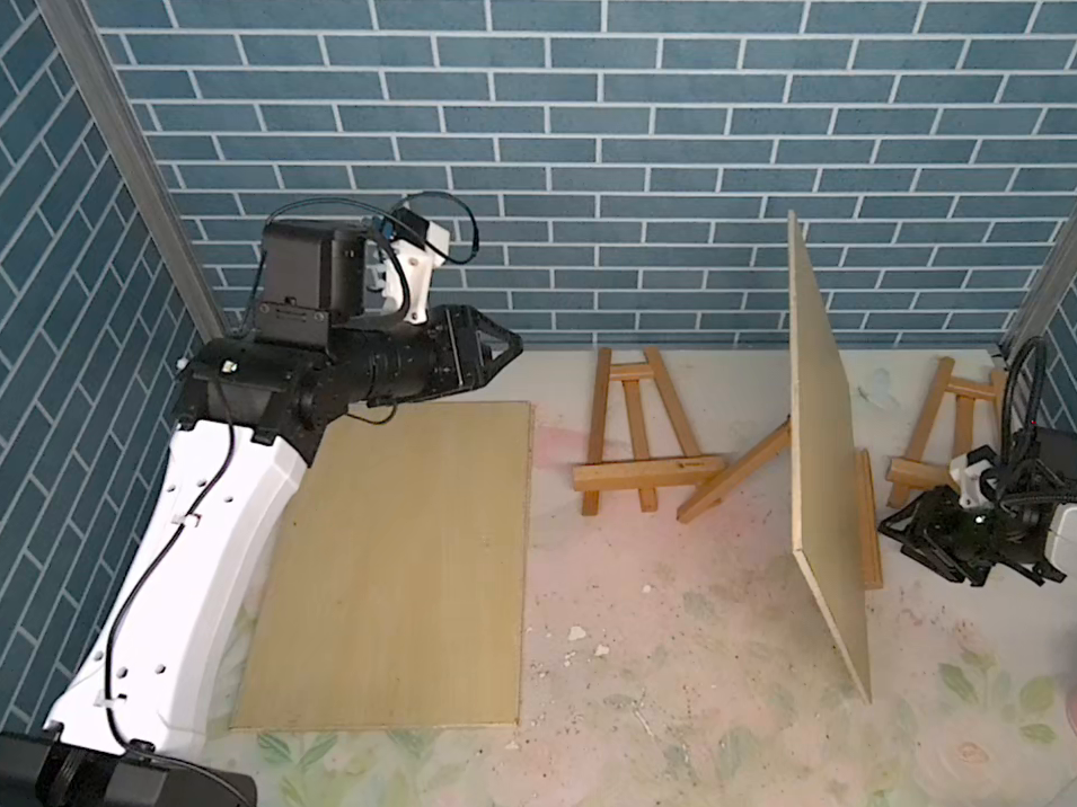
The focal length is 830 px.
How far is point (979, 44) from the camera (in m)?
0.921
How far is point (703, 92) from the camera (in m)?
0.961
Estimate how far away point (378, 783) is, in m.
0.847
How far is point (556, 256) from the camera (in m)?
1.139
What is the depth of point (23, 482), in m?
0.824
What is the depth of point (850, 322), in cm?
124.2
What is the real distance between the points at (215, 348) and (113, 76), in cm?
63.7
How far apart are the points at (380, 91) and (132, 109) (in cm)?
29.4
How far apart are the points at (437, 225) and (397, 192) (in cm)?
44.6
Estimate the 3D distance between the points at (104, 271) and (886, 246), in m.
0.988
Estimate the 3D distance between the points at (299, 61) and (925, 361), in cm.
92.4
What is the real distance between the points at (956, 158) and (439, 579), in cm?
81.5
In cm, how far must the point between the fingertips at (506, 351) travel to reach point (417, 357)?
11.7
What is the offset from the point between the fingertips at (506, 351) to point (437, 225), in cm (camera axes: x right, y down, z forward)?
-5.0, -9.5, -5.6
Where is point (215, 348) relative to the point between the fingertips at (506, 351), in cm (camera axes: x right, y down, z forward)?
-15.4, 1.7, -21.6
